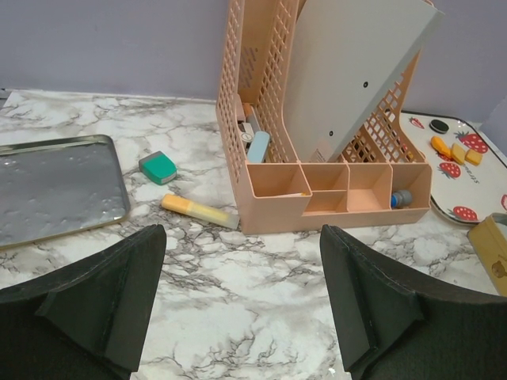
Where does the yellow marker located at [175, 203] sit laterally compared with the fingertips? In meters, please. left 0.112 m
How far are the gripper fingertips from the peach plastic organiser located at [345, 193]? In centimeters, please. about 36.6 cm
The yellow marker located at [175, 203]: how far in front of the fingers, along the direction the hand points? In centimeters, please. about 20.1 cm
